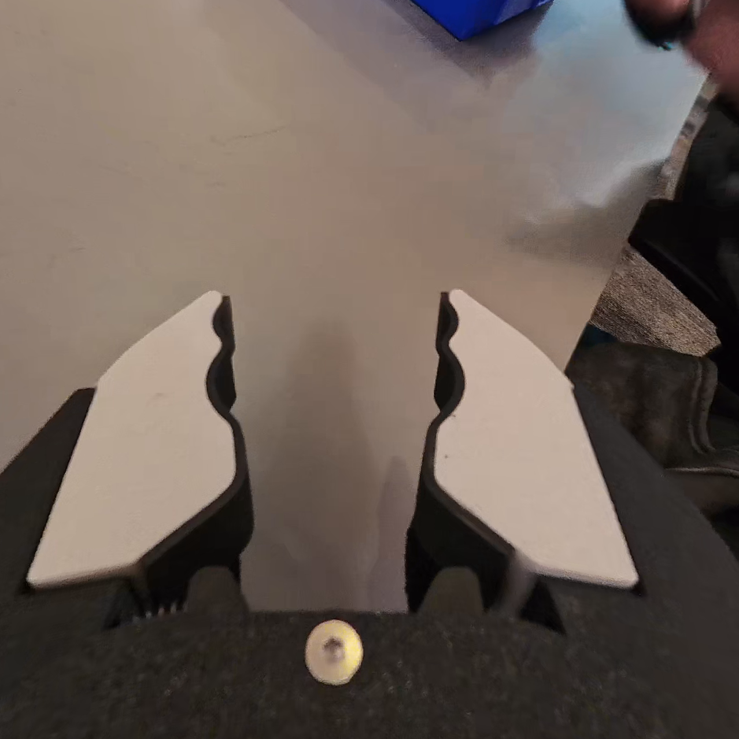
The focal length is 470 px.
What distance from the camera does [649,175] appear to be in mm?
356

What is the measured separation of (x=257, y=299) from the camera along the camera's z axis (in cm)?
20.0

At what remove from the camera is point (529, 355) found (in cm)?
10.2

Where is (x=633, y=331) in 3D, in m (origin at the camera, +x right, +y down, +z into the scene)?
(0.753, -0.117, 1.383)

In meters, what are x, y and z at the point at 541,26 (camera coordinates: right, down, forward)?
(0.153, -0.307, 0.400)

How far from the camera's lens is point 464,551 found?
2.86 inches

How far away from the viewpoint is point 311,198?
233mm

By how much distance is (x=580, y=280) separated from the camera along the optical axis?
11.03 inches

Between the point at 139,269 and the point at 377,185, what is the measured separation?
0.444ft

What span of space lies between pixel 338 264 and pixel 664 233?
28.9 cm

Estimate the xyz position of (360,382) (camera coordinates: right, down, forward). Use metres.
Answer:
(-0.004, 0.005, 0.203)

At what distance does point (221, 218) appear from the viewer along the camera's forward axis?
209mm

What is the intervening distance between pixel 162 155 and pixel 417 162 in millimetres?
144

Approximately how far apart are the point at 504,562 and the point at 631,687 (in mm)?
18

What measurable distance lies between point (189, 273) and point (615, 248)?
0.26 m

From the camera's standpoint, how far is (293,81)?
0.860ft

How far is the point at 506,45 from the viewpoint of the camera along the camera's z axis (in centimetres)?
36.4
